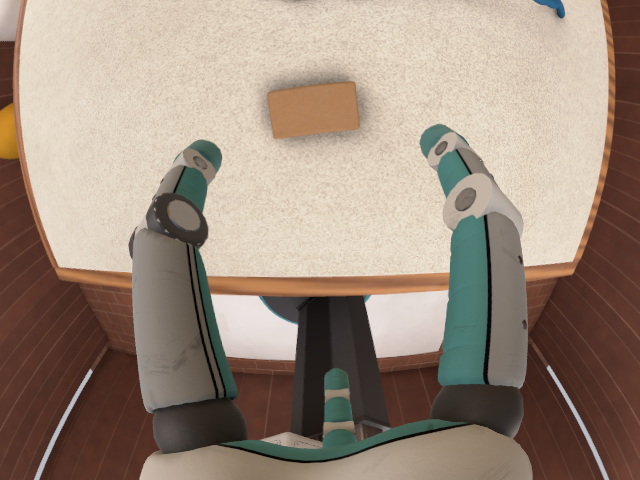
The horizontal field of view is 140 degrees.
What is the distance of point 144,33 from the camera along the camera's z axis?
0.307 meters

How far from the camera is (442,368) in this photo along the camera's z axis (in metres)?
0.042

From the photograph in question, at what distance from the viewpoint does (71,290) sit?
4.643ft

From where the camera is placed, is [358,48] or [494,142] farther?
[494,142]

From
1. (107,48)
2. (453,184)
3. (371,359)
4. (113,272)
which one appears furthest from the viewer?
(371,359)

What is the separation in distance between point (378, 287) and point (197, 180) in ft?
1.771

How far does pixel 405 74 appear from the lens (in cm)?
36.9

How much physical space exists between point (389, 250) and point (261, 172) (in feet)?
0.970

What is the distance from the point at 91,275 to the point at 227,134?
616mm

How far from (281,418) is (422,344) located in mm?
1157

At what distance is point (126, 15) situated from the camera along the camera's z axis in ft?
0.913

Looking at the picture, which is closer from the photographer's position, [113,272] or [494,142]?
[494,142]

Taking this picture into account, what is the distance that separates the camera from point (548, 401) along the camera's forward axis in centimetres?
128.5

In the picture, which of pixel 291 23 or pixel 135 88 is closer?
pixel 291 23

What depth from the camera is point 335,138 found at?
424mm

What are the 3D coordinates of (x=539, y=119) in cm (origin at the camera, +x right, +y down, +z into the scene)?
(47.7, -26.2, 38.2)

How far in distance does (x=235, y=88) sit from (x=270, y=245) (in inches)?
12.08

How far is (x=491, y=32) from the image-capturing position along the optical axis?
0.311 m

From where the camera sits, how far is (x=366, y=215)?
0.490 metres

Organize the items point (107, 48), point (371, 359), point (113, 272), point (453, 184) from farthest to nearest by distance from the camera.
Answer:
point (371, 359) > point (113, 272) > point (107, 48) > point (453, 184)

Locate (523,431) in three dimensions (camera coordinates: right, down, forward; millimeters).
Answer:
(1523, 1433, 1146)

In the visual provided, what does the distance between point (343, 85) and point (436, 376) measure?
217.0 centimetres

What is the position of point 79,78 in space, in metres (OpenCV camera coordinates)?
(-0.539, -0.362, 0.323)
